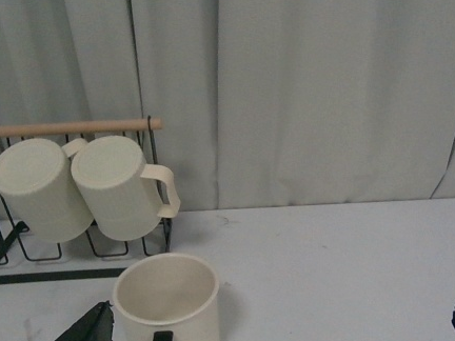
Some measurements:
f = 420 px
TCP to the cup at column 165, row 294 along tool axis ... 10.3 in.
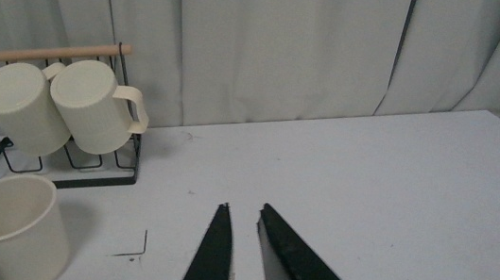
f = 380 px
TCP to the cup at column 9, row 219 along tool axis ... 9.0 in.
